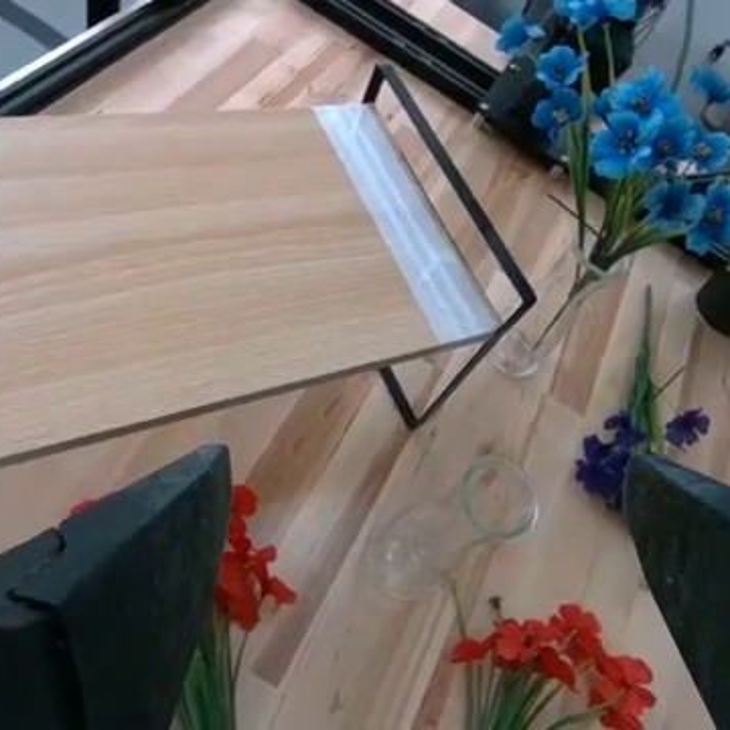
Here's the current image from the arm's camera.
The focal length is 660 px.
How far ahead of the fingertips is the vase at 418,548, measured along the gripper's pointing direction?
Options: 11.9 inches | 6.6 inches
11.9 inches
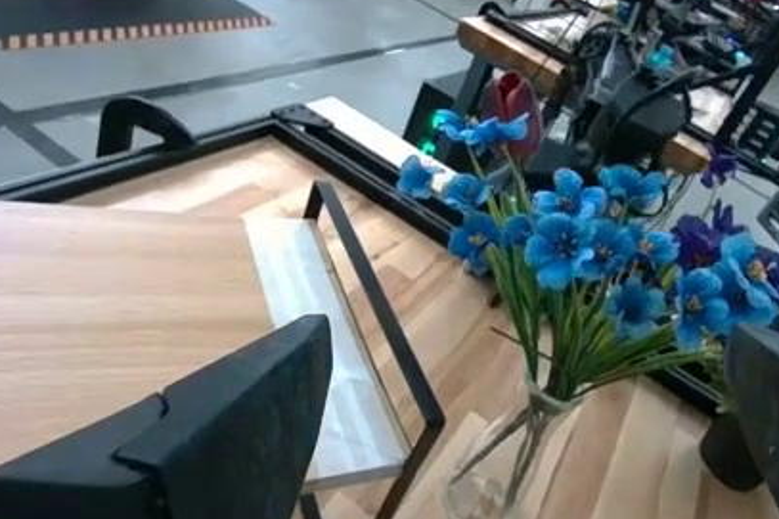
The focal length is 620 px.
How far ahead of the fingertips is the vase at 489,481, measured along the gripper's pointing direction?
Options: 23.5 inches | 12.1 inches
12.1 inches
